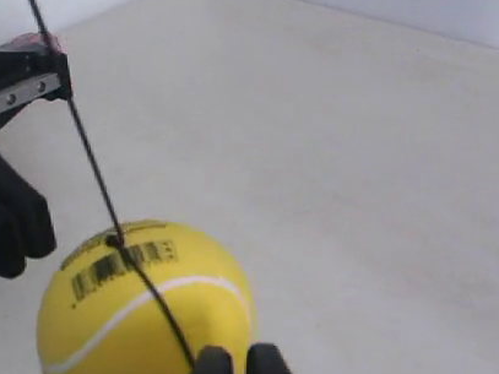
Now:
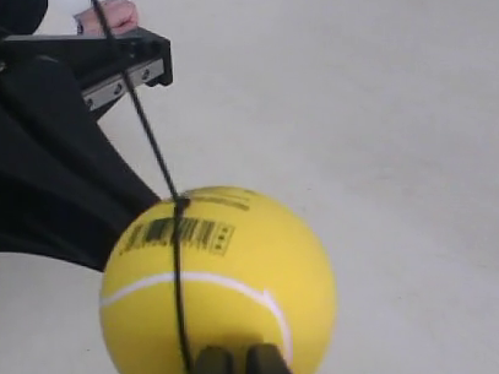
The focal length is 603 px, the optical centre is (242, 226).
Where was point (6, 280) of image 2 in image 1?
out of view
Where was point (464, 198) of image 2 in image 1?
[374, 232]
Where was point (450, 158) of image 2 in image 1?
[362, 195]
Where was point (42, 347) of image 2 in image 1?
out of view
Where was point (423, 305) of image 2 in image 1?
[340, 332]
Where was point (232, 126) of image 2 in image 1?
[159, 163]
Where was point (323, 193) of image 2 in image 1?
[247, 227]
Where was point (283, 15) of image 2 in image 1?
[206, 56]
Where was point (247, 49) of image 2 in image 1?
[172, 88]
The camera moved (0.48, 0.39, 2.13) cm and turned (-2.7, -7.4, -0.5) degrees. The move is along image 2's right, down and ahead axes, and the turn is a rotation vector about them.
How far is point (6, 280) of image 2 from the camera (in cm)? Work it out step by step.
Match in image 1: out of view, so can't triangulate
Estimated depth ≈ 46.1 cm
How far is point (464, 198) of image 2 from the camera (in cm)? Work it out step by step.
Match in image 1: (374, 232)
Lens distortion: small
With the camera's turn undone = (374, 232) rotated by (2.7, 7.4, 0.5) degrees = (459, 205)
Disparity in y = 205 − 198 = 7 px, too small to triangulate
Estimated depth ≈ 40.9 cm
